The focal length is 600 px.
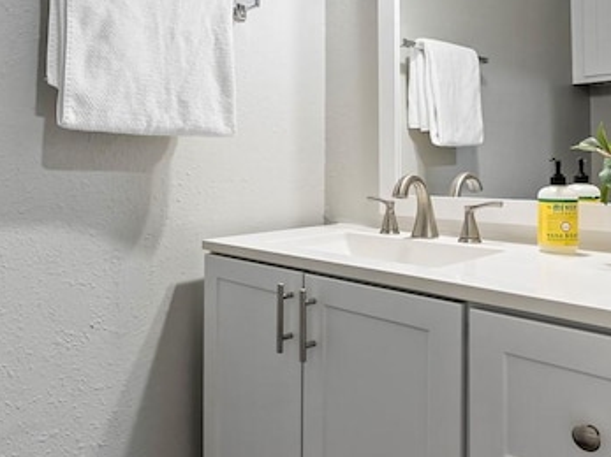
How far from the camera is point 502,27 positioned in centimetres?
132

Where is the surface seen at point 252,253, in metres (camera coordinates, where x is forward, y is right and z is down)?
(1.16, -0.10, 0.05)

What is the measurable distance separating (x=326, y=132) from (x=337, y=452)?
874 mm

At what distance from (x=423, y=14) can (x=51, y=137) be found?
0.91m

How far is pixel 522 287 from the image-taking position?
0.84 meters

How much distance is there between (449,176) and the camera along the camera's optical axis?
1.43 meters

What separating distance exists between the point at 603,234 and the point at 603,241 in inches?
0.6

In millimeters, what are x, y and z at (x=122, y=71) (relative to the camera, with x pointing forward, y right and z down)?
(1055, -339, -291)

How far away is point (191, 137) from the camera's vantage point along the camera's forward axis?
4.26 ft

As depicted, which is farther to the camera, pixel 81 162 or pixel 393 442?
pixel 81 162

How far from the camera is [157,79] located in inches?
43.8

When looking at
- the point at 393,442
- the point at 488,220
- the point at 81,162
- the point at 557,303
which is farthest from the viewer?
the point at 488,220

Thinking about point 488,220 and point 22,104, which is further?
point 488,220

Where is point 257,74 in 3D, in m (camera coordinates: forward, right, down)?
(1.45, -0.12, -0.38)

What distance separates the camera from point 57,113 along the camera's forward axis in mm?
1031

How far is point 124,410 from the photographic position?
126 centimetres

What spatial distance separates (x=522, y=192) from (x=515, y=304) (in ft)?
1.85

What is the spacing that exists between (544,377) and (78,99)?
83cm

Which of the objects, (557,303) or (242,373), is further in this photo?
(242,373)

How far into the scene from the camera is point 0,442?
3.53ft

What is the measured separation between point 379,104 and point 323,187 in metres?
0.28

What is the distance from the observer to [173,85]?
1.14 metres

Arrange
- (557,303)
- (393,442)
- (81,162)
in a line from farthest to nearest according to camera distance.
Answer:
1. (81,162)
2. (393,442)
3. (557,303)
